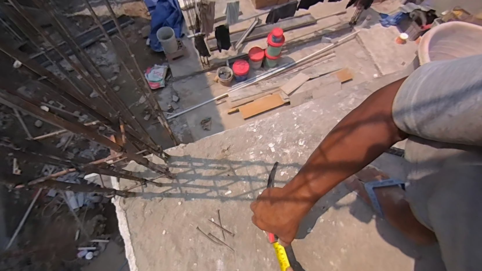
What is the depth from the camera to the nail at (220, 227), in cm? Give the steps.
Opposite edges: (208, 219), (234, 235)
True span across the line of sight ≈ 7.6 cm
Span in the image = √((234 - 208)² + (235 - 219)²) = 31 px
Focal length ≈ 220 px
Depth = focal length · true span / span in the image = 220 · 7.6 / 31 = 53.9 cm
